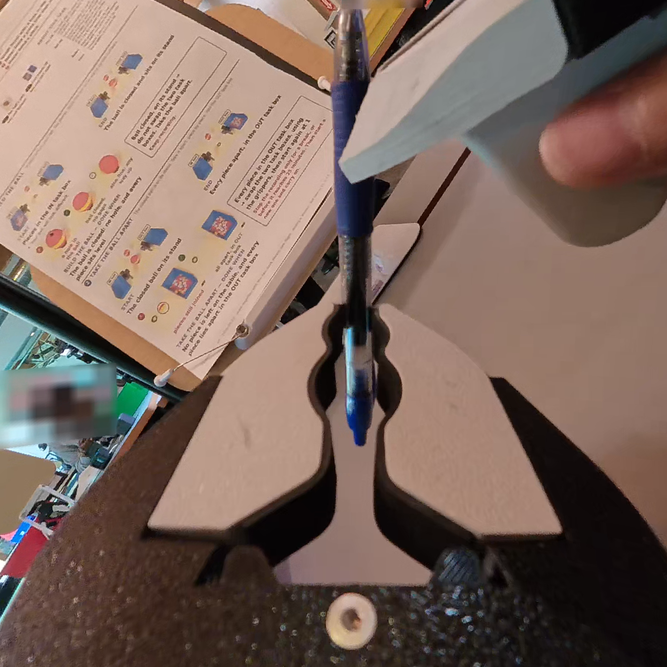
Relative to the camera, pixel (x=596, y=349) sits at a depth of 18.4 centimeters.
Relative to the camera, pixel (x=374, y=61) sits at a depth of 156.5 centimeters.
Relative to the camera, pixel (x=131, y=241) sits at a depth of 38.6 centimeters.
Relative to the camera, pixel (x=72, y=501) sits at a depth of 159.4 centimeters.
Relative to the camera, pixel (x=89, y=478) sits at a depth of 174.9 centimeters.
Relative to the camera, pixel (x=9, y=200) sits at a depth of 41.1 centimeters.
